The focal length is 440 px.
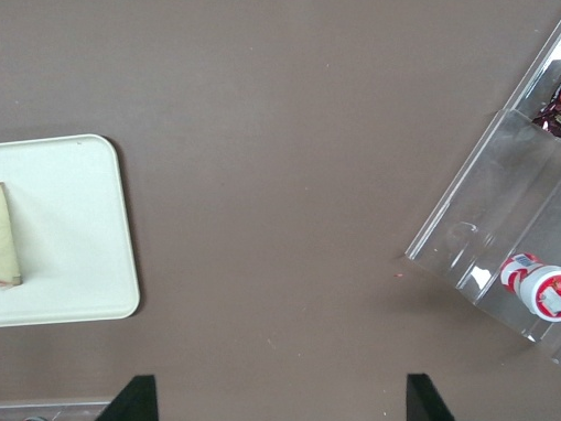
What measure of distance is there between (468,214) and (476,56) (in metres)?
0.20

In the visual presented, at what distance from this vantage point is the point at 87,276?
0.65 metres

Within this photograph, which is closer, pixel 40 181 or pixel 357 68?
pixel 357 68

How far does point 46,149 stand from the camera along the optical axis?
0.63m

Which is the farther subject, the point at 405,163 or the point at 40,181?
the point at 40,181

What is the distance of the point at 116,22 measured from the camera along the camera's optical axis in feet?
1.96

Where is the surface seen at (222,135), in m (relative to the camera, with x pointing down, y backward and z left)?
(-0.101, -0.595, 0.077)

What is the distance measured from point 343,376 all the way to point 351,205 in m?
0.25

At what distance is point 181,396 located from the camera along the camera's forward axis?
65.8 cm

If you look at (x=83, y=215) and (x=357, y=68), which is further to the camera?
(x=83, y=215)

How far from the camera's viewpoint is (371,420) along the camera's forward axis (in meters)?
0.62

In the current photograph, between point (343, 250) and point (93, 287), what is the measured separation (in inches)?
14.25

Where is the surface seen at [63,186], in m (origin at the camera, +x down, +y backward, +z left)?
(-0.032, -0.633, 0.298)

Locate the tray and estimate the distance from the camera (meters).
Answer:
(75, 244), 0.641 meters

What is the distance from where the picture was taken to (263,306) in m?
0.62

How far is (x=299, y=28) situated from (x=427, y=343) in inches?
17.98

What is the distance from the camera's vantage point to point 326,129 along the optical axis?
22.69 inches

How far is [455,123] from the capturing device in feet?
1.82
